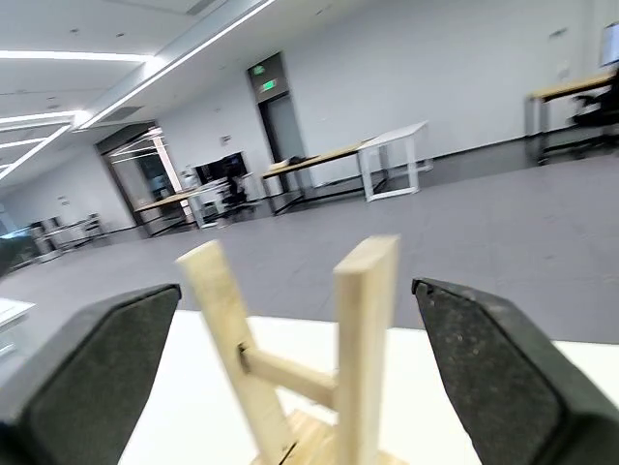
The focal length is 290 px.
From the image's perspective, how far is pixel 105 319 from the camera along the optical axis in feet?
0.215

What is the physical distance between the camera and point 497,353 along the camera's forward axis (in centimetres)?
6.2

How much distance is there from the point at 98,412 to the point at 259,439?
0.677 feet

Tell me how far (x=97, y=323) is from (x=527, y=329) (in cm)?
9.0

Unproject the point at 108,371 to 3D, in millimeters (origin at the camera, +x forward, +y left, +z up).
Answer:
(65, 43, -26)

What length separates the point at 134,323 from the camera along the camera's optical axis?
0.075 meters

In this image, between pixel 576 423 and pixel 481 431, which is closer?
pixel 576 423

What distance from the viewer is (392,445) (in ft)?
0.958

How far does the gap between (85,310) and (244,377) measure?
16.6 centimetres

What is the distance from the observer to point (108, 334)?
0.214ft

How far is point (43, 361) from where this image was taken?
5.4cm

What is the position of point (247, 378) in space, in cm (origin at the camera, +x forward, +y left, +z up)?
(21.7, 4.4, -9.1)

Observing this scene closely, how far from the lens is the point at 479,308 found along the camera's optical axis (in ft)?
0.222

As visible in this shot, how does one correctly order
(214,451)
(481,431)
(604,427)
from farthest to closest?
(214,451), (481,431), (604,427)

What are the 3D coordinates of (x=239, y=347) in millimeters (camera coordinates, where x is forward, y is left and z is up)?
(208, 47, -65)

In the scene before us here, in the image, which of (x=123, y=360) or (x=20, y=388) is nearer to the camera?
(x=20, y=388)

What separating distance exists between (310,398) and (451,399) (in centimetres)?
10.8

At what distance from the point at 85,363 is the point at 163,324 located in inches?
1.20

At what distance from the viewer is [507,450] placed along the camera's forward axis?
0.193ft

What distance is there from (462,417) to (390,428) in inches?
10.95

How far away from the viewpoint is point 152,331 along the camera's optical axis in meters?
0.083

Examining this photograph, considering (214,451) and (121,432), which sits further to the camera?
(214,451)

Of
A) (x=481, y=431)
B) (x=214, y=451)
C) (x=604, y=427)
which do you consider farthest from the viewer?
(x=214, y=451)
